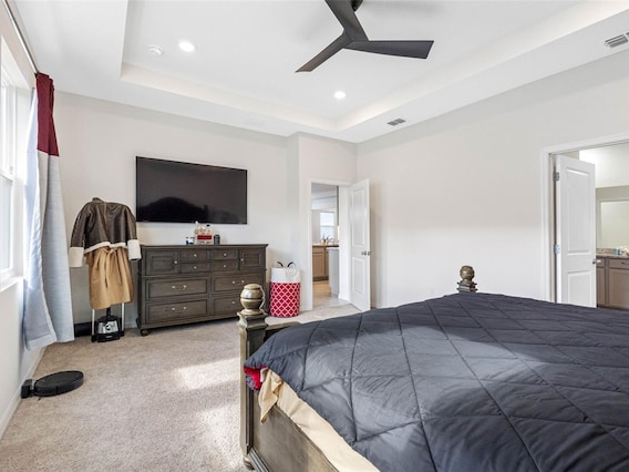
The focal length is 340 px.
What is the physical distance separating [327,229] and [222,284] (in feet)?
18.9

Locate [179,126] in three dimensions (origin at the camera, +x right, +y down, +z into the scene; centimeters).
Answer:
(-172, -140, 444)

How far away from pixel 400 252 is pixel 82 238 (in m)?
3.77

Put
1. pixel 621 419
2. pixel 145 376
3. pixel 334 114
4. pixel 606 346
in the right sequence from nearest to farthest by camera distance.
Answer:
1. pixel 621 419
2. pixel 606 346
3. pixel 145 376
4. pixel 334 114

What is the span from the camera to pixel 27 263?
260cm

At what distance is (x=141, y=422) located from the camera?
2.05m

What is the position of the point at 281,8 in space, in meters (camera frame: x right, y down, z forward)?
(-0.25, -1.73, 2.62)

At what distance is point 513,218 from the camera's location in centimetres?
357

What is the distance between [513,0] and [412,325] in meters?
2.56

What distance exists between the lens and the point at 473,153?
3.92 metres

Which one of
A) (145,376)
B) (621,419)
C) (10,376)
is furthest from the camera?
(145,376)

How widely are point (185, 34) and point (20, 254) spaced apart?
2.21 meters

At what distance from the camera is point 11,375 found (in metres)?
2.19

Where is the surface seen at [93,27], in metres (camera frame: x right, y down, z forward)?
(-1.65, -1.57, 2.61)

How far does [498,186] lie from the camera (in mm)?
3695

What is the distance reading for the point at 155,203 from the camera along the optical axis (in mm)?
4252

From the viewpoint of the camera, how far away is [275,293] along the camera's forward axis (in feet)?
15.4

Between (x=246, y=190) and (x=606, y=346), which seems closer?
(x=606, y=346)

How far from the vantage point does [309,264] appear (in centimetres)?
505

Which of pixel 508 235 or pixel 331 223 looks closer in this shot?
pixel 508 235

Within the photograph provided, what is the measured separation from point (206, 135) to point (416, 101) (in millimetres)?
2718

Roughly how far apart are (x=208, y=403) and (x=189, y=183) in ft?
9.71

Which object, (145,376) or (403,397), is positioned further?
(145,376)
